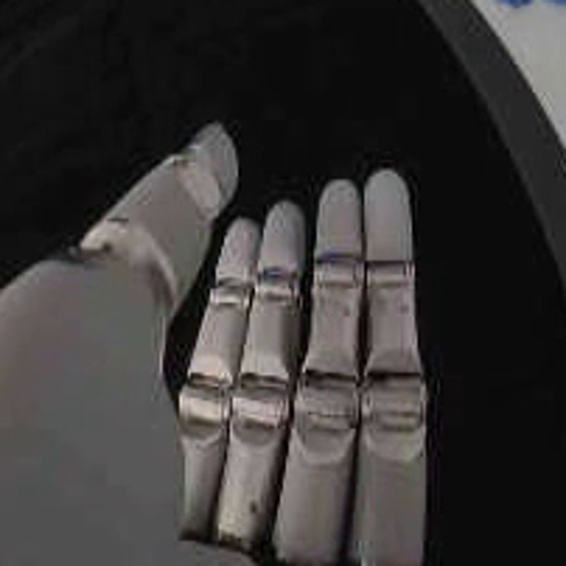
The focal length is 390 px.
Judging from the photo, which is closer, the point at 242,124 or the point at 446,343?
the point at 446,343

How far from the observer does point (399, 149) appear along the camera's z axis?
2.262 ft

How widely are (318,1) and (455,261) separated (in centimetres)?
51.5

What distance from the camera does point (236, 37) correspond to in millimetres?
785

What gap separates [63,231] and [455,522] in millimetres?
829

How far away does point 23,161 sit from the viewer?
775 mm

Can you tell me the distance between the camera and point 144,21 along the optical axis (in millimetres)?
831

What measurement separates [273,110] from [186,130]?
17.7 cm

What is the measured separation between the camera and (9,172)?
0.775 meters

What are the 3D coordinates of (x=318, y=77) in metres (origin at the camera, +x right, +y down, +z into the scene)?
(0.085, -0.321, 0.740)

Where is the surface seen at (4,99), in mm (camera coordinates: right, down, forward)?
(-756, -455, 841)

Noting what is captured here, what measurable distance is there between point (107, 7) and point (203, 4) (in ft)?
0.937

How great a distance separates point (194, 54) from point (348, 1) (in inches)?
13.89

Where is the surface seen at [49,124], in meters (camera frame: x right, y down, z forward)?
(-0.554, -0.335, 0.792)

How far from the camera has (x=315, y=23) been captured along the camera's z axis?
773 mm

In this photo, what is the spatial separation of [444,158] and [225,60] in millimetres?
459

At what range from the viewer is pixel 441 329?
0.595 meters

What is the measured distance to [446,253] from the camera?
0.638 meters

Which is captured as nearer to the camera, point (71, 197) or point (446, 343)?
point (446, 343)

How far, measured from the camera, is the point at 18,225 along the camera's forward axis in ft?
2.405
